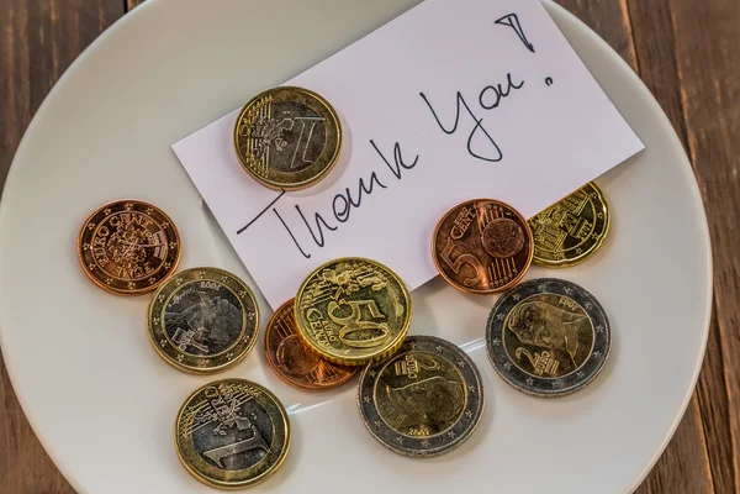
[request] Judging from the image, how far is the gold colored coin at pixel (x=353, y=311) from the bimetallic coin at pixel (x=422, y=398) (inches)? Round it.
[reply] ~1 in
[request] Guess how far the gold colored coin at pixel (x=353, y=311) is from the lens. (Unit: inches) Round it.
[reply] ~10 in
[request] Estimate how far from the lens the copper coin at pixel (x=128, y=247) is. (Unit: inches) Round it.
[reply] ~10 in
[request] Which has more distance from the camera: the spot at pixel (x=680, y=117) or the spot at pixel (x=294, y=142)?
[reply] the spot at pixel (x=680, y=117)
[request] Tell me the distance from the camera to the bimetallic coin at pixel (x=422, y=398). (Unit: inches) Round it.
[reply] ~10 in
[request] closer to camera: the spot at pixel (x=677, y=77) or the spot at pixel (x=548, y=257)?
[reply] the spot at pixel (x=548, y=257)
